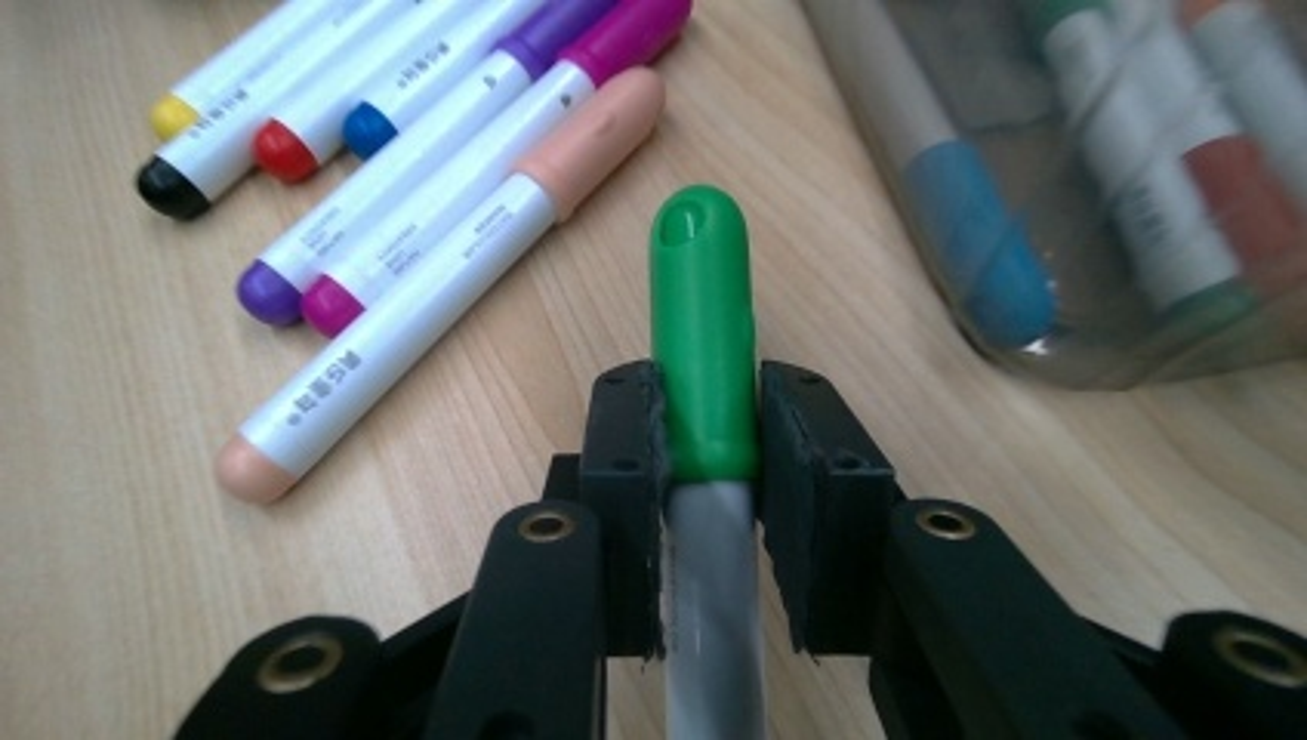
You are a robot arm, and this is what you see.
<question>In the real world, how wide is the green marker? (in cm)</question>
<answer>1.6 cm</answer>
